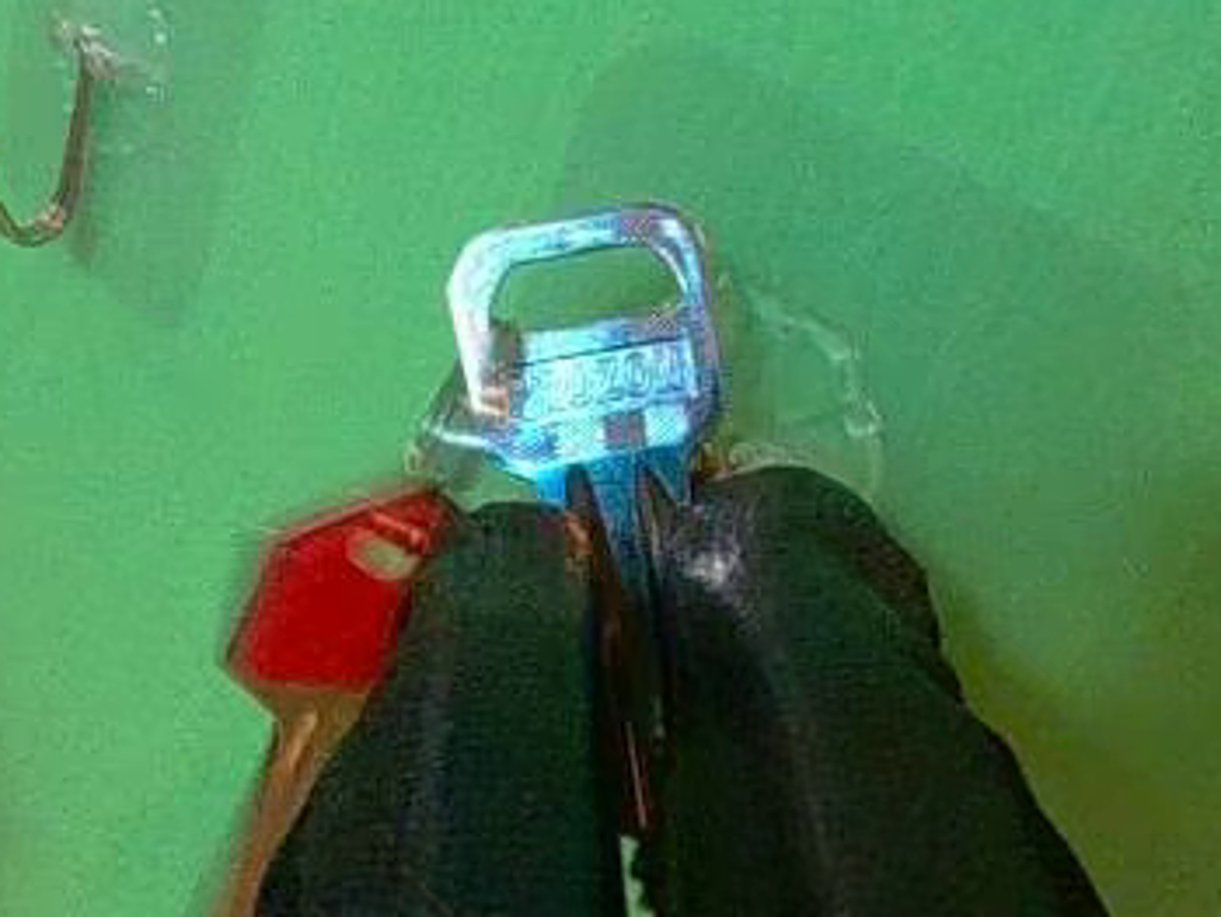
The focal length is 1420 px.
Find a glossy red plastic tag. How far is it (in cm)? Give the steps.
Position in the image: (333, 611)
Endpoints: (287, 699), (372, 501)
Apparent span = sqrt((372 - 287)^2 + (699 - 501)^2) = 215 px
Physical span ≈ 1.8 cm
Distance from the camera = focal length * physical span / apparent span = 1420 * 1.8 / 215 = 11.9 cm
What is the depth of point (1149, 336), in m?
0.092
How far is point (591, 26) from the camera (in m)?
0.122
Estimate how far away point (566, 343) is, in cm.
10.9
